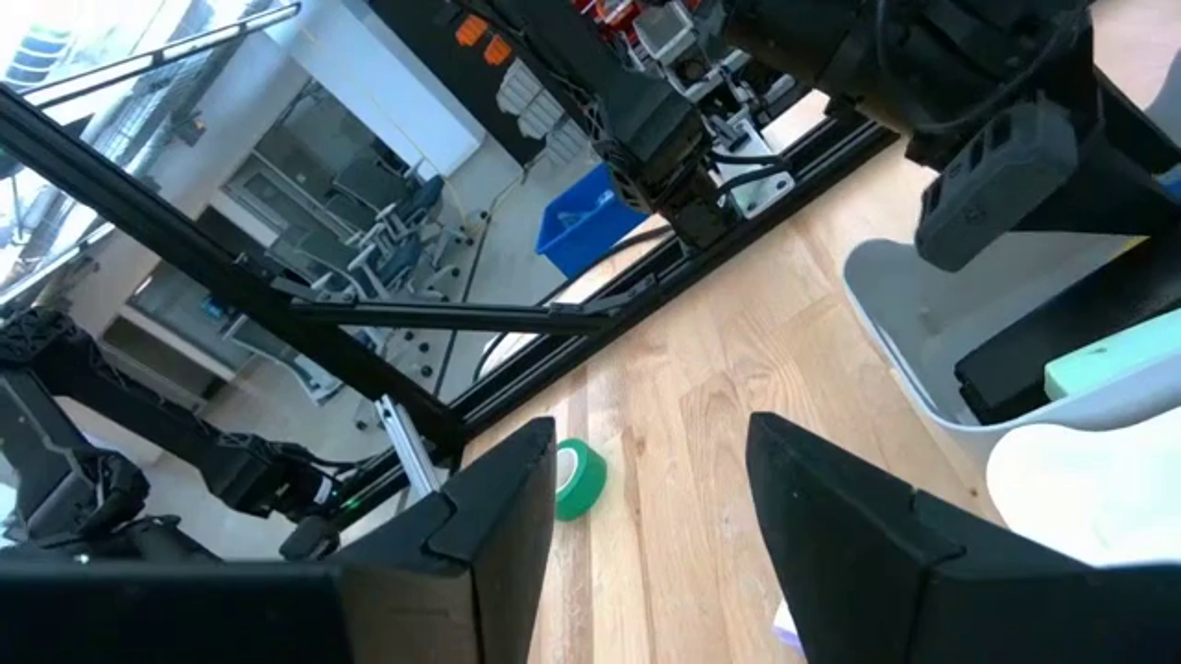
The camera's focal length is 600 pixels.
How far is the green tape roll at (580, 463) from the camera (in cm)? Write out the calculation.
True size: about 5.8 cm
Edges: (581, 439), (581, 515)
Apparent size = 515 - 439 = 76 px
Depth = focal length * true size / apparent size = 600 * 5.8 / 76 = 45.8 cm
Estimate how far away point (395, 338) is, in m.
3.95
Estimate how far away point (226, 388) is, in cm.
435.1
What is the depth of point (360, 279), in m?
3.84
